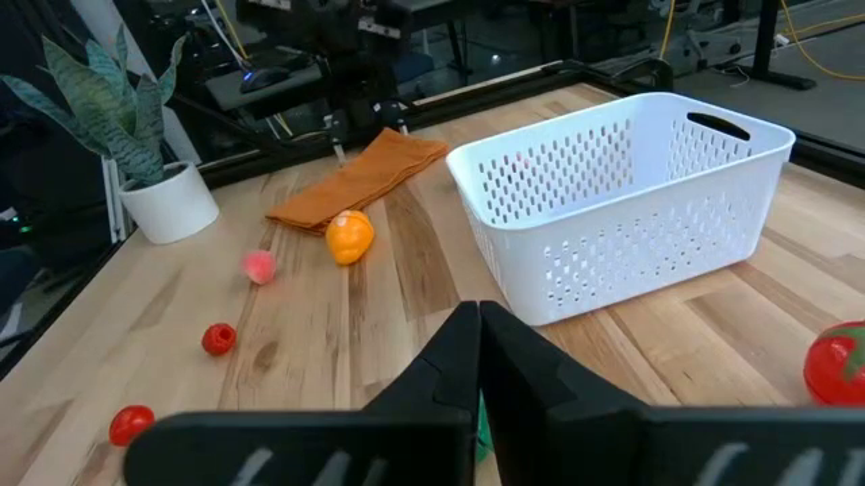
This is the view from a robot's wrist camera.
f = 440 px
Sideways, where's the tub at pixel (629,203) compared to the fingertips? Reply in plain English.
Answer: My estimate is 9 cm to the right.
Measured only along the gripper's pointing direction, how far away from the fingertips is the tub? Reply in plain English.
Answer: Around 14 cm forward.
